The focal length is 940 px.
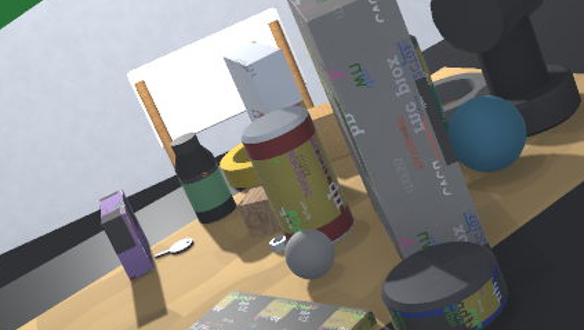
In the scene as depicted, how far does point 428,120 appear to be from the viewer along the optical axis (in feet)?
2.270

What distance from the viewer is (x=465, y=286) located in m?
0.636

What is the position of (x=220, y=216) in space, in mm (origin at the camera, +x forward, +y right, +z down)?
(1022, -78, 55)

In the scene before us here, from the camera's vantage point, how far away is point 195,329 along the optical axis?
2.591ft

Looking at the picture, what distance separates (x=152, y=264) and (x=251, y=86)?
218mm

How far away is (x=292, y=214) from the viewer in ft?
2.765

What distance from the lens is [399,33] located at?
66.9 centimetres

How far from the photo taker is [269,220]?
931 mm

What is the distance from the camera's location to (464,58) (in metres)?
1.191

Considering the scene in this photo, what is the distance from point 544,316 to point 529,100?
0.306m

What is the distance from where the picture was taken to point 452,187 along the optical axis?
0.710 meters

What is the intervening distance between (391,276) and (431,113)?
123 mm

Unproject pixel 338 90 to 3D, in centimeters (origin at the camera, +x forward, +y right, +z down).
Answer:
(67.7, 3.4, -5.4)

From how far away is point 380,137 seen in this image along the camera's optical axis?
0.692 meters

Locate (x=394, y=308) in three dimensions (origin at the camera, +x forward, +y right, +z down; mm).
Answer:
(654, 70, 99)
